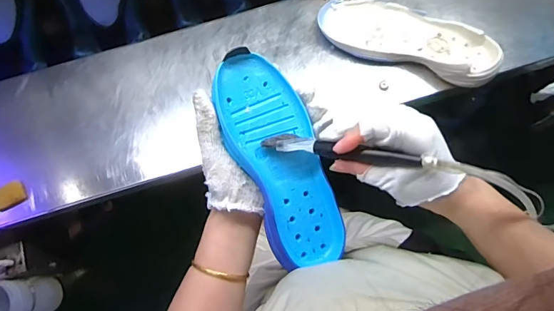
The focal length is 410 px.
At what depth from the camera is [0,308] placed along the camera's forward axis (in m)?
0.66

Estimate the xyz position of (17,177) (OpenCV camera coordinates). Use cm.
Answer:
(-41.2, 3.6, 64.6)

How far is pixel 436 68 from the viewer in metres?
0.63

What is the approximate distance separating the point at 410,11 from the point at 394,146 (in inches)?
15.89

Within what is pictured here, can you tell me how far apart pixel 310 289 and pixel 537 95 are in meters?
0.67

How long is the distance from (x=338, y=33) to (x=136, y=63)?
0.34 meters

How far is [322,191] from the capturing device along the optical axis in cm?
41.9

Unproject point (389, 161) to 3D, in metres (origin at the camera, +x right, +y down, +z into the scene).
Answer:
(0.098, 0.005, 0.352)

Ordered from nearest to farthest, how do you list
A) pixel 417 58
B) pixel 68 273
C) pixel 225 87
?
pixel 225 87
pixel 417 58
pixel 68 273

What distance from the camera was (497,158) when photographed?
1.27 m

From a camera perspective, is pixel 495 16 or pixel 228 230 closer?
pixel 228 230

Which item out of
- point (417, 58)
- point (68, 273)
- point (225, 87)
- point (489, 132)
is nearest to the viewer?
point (225, 87)

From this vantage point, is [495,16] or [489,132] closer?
[495,16]

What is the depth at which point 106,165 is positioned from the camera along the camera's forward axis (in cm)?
64.4

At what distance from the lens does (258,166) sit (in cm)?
40.7

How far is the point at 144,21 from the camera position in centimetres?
75.4

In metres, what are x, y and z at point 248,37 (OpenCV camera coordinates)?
(-0.047, -0.196, 0.674)

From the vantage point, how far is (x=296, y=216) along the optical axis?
1.361ft

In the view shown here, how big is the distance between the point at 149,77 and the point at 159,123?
80mm

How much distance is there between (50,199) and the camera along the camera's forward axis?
25.23 inches

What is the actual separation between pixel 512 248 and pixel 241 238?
0.25 meters

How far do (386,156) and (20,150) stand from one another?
59.7 cm

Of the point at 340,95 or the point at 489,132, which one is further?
the point at 489,132
